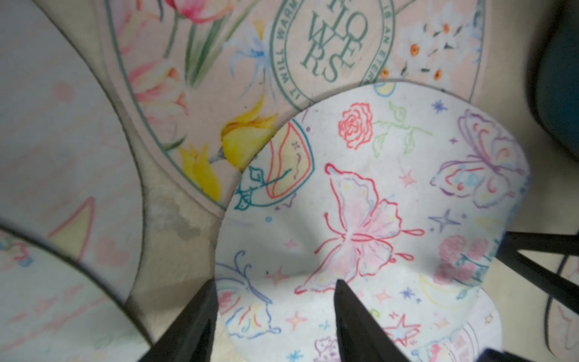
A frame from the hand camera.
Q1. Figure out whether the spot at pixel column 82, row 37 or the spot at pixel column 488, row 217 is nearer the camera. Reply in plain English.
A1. In the comparison between the spot at pixel column 488, row 217 and the spot at pixel column 82, row 37, the closer to the camera is the spot at pixel column 82, row 37.

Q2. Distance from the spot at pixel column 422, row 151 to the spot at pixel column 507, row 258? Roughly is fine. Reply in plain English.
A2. Measured in 3D, the distance from the spot at pixel column 507, row 258 to the spot at pixel column 422, row 151 is 102 millimetres.

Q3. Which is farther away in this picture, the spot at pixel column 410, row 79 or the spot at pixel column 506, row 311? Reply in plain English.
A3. Between the spot at pixel column 410, row 79 and the spot at pixel column 506, row 311, the greater distance from the camera belongs to the spot at pixel column 506, row 311.

